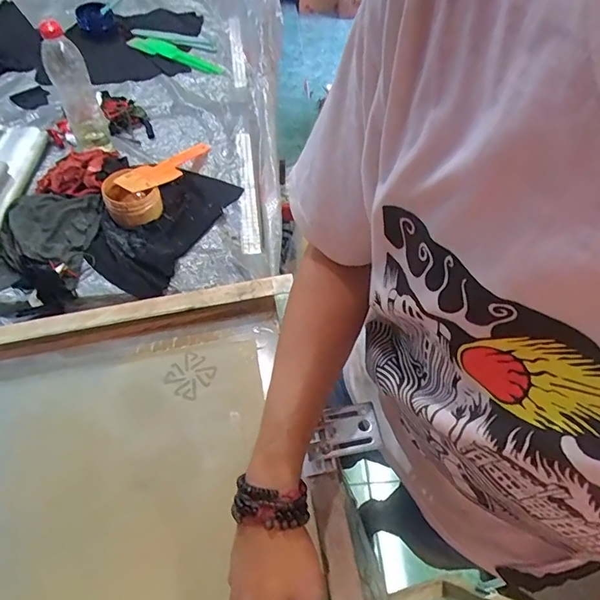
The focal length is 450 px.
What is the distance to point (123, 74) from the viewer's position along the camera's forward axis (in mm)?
995

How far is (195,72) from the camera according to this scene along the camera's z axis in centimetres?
105.0

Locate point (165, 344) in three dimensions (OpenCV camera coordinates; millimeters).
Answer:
(-181, 61, 603)

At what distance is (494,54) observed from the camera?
0.21 meters

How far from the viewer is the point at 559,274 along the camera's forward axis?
0.696 ft

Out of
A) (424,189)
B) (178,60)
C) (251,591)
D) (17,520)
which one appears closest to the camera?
(424,189)

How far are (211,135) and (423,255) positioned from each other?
0.74 metres

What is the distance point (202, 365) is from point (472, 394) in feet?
1.19

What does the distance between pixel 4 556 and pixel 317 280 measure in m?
0.43

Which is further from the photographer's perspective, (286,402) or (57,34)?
(57,34)

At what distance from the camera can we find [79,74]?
0.77 meters

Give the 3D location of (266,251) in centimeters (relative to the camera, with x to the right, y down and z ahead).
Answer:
(-5.6, -8.2, 75.7)

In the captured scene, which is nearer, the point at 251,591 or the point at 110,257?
the point at 251,591

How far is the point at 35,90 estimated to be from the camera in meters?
0.98

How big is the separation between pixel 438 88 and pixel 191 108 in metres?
0.86

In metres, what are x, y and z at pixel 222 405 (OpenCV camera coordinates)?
(-0.098, 0.133, 0.567)

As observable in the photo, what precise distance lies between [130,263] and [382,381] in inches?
19.19

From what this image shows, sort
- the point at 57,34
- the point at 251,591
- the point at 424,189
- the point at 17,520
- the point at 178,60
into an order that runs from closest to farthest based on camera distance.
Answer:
the point at 424,189
the point at 251,591
the point at 17,520
the point at 57,34
the point at 178,60

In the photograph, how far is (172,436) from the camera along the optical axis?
54.2 cm

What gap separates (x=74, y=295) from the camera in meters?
0.69

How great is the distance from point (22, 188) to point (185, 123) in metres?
0.34

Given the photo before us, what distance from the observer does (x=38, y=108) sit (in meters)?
0.93

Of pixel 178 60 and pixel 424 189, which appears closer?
pixel 424 189
